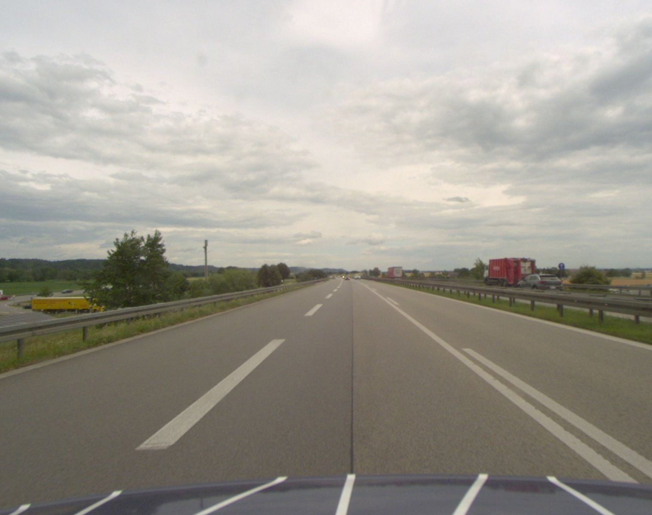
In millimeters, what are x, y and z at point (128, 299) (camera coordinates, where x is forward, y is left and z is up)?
(24619, 11969, -2629)

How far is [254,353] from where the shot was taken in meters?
8.72

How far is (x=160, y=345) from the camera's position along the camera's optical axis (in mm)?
10192

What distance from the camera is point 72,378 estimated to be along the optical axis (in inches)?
278

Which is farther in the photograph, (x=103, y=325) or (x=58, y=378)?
(x=103, y=325)

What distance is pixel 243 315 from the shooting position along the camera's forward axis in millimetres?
17198

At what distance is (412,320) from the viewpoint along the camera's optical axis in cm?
1344

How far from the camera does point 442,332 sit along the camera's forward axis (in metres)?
10.4

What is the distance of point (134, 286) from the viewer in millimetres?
25252

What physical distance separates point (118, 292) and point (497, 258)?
39.6 m

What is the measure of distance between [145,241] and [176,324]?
1508 centimetres

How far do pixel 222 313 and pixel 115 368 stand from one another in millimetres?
10763

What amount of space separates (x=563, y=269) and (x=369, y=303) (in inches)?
1192

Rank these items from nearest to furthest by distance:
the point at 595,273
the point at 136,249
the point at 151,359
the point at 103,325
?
1. the point at 151,359
2. the point at 103,325
3. the point at 136,249
4. the point at 595,273

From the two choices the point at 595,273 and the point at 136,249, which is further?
the point at 595,273

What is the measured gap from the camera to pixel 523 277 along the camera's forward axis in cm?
3956

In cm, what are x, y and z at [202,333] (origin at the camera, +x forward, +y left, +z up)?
(1209, 373, -236)

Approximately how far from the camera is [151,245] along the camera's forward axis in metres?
25.8

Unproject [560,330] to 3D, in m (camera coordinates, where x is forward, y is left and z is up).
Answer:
(9.85, -6.23, -1.95)

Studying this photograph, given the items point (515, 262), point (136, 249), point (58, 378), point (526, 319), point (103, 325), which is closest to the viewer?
point (58, 378)

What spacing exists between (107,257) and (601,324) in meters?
25.5

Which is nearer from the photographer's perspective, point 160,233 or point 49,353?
point 49,353

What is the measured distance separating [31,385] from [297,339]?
5.51 m
